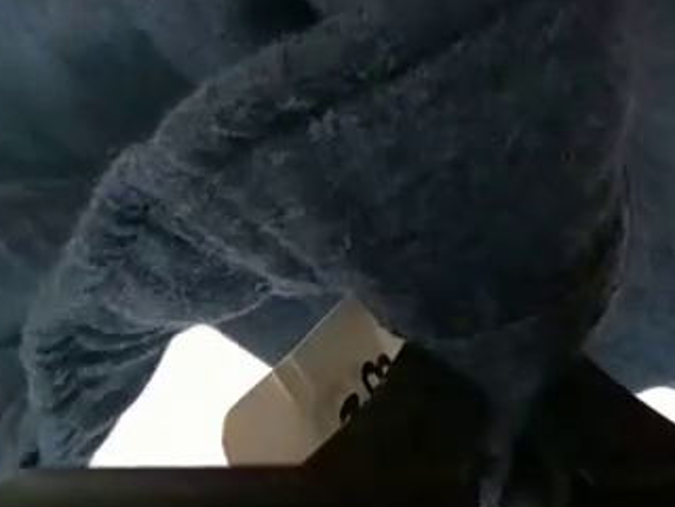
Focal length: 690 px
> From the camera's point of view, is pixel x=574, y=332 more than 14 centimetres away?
no
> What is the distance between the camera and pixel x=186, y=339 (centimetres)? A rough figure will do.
It's about 20 centimetres away.
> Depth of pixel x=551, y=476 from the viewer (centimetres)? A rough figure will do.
Approximately 7 centimetres.
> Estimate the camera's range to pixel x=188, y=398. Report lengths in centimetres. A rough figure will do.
About 21 centimetres from the camera.
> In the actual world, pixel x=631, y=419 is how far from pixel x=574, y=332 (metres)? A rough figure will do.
Somewhere around 0.02 metres.
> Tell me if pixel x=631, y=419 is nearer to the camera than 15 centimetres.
yes
